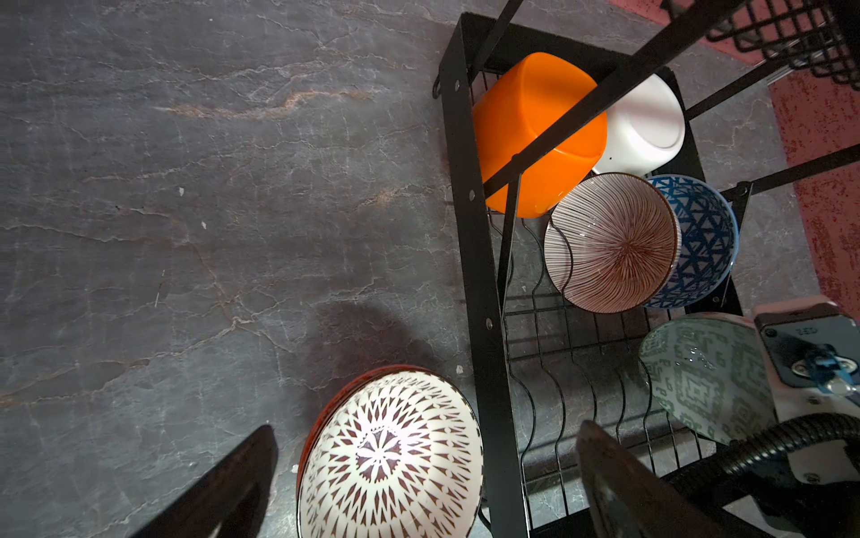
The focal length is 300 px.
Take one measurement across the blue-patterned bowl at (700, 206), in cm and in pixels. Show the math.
Real span ≈ 10.1 cm
Edge pixels: (691, 303), (693, 178)
Apparent span = √((693 − 691)² + (303 − 178)²) = 125 px
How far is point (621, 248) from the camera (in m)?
0.289
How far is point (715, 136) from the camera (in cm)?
47.6
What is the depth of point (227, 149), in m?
0.243
